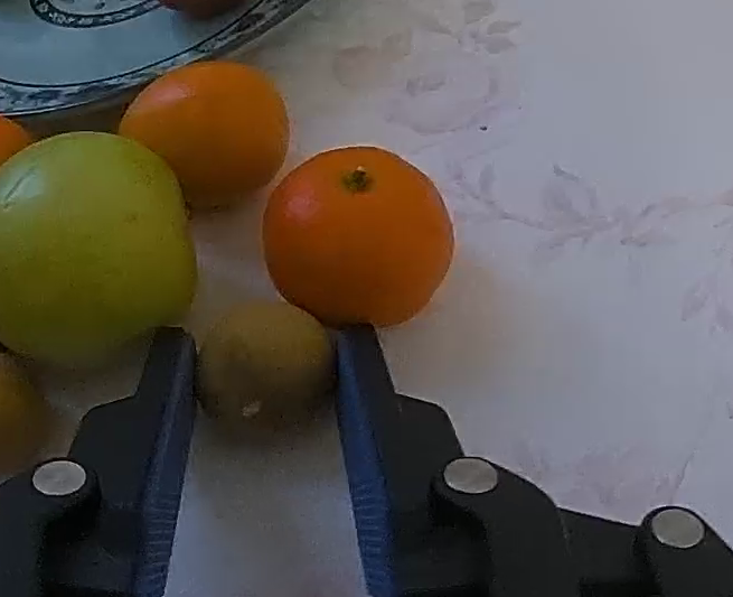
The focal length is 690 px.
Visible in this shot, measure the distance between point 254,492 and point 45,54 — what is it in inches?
5.66

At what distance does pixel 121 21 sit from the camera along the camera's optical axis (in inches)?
7.29

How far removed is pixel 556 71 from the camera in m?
0.169

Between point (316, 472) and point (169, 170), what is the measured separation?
6.2cm

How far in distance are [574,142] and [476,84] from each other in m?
0.030

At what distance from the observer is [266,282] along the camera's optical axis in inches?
5.67

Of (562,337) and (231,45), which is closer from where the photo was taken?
(562,337)

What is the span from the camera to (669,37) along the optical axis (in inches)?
6.75

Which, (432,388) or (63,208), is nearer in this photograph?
(63,208)

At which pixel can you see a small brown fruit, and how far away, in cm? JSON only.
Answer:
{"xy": [265, 362], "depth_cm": 11.4}

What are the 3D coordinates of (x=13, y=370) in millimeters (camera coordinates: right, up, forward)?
(-66, -16, 120)

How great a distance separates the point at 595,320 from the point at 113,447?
0.309 feet

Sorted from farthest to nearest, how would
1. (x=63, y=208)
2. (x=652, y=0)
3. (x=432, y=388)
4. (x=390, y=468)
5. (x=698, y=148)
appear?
(x=652, y=0)
(x=698, y=148)
(x=432, y=388)
(x=63, y=208)
(x=390, y=468)

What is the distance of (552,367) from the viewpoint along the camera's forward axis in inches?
5.17

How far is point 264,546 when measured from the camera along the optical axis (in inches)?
4.64

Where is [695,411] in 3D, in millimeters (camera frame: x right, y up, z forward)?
(64, -24, 123)

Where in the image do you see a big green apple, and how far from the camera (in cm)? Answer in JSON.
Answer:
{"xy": [78, 248], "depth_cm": 10.6}

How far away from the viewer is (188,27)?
0.180 meters

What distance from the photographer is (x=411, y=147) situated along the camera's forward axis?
160 mm
